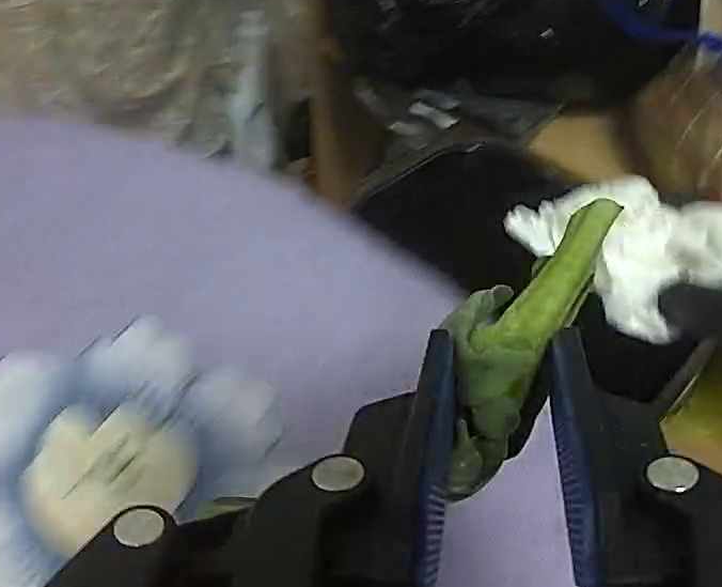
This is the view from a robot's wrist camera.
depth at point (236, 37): 0.97 meters
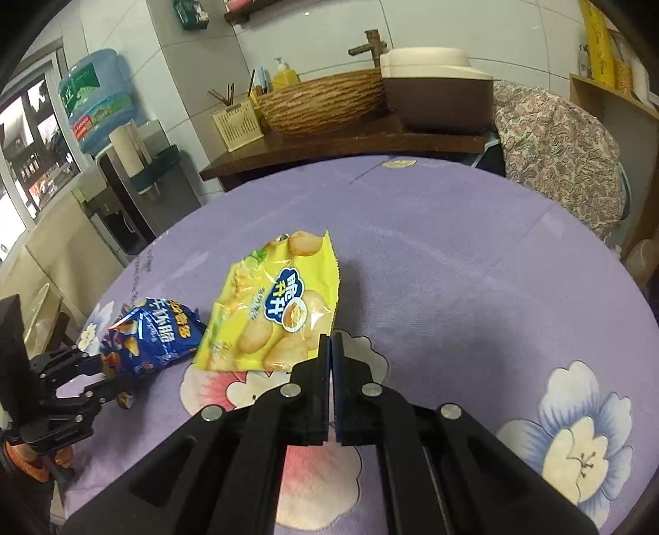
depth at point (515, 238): 0.19 meters
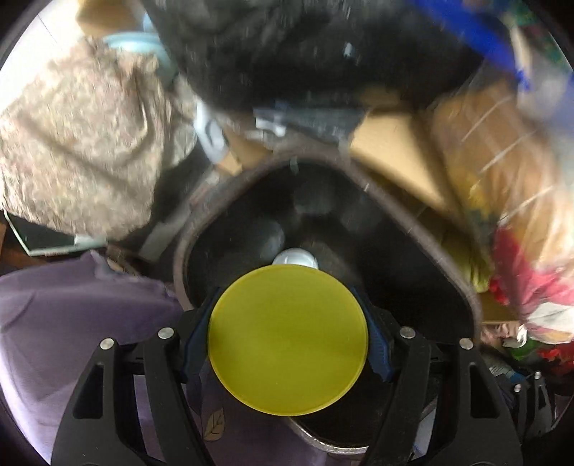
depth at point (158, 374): 0.05 meters
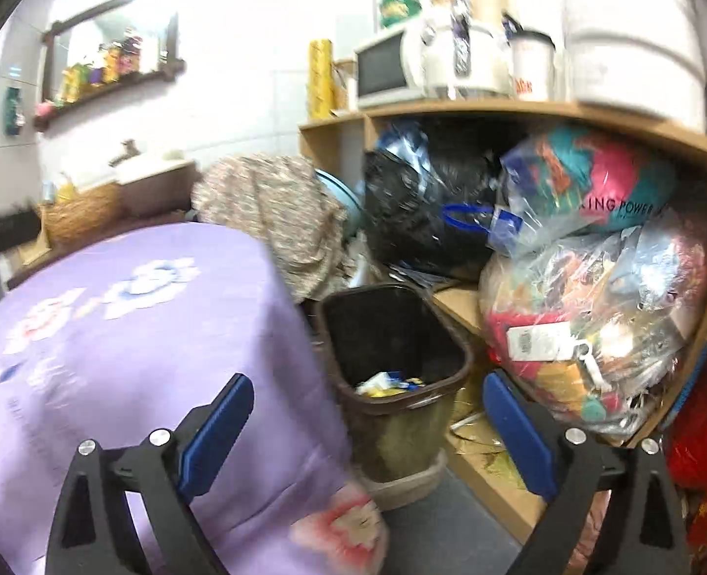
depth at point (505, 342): 0.36 meters
